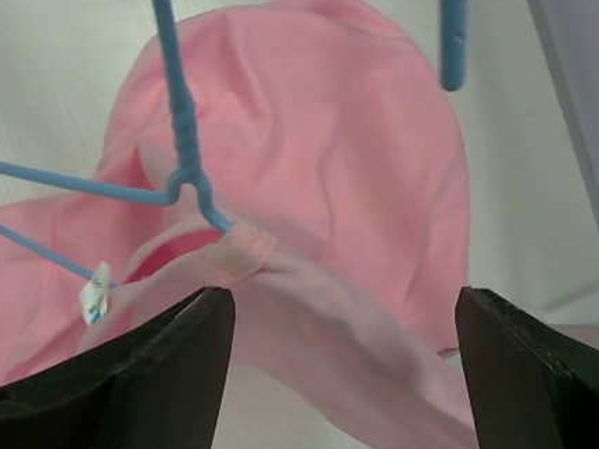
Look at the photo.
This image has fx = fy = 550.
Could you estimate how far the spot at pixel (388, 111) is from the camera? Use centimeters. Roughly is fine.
The depth is 52 cm.
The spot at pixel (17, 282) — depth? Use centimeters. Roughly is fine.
I'd say 42 cm.
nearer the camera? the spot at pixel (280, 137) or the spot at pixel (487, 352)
Pretty sure it's the spot at pixel (487, 352).
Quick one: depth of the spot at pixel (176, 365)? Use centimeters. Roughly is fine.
Close to 10 cm.
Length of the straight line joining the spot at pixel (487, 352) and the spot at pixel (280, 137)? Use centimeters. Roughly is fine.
Straight line: 39 cm.
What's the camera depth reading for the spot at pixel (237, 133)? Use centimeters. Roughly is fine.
Maybe 48 cm.
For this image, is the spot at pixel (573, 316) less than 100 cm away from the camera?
Yes.
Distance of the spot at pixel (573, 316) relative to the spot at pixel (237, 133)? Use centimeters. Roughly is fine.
The distance is about 39 cm.
